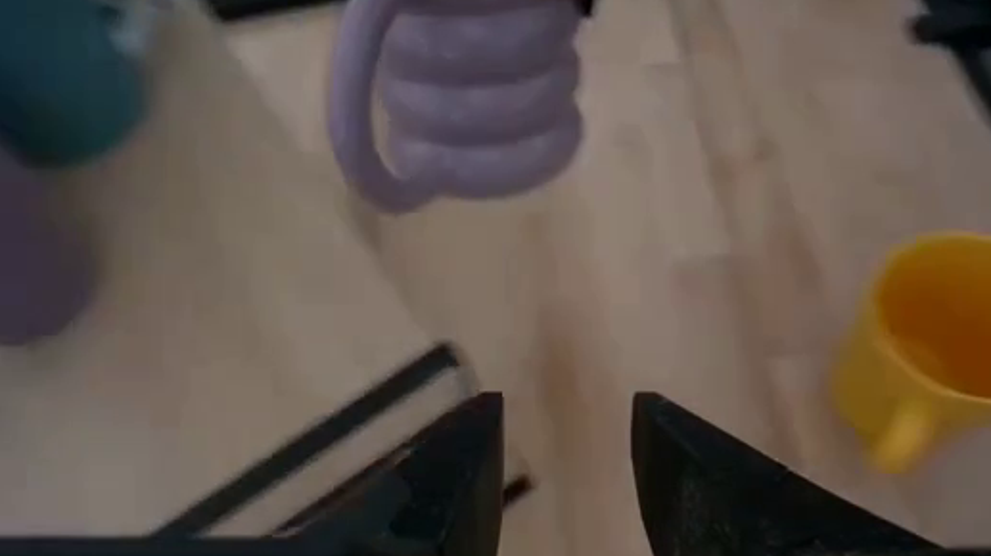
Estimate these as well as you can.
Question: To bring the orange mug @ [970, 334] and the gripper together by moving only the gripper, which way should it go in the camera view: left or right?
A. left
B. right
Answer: B

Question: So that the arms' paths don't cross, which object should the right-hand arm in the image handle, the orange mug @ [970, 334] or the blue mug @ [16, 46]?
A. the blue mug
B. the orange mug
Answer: B

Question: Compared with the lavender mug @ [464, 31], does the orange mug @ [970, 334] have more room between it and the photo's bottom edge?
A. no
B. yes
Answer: A

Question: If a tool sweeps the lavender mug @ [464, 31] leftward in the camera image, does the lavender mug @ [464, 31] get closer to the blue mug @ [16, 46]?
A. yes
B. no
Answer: A

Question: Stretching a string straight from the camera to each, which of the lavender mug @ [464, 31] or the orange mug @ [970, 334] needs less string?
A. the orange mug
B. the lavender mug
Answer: B

